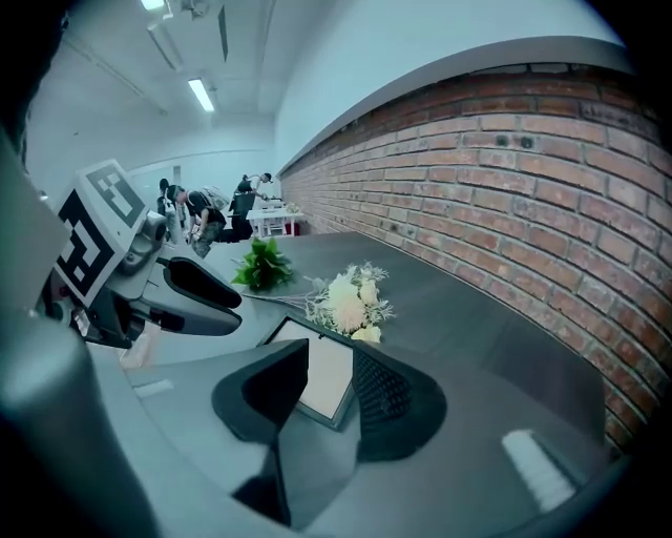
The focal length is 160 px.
What depth would a depth sensor at the camera report for the spot at pixel (282, 184)?
A) 342.1cm
B) 206.5cm
A) 342.1cm
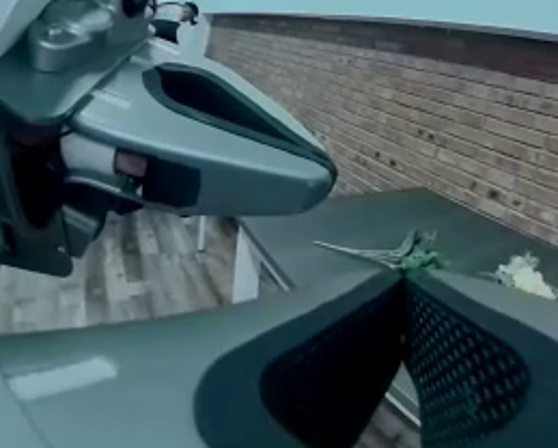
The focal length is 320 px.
What depth would a depth sensor at the camera report for the spot at pixel (483, 26)?
A) 78.0cm
B) 36.8cm
A) 78.0cm
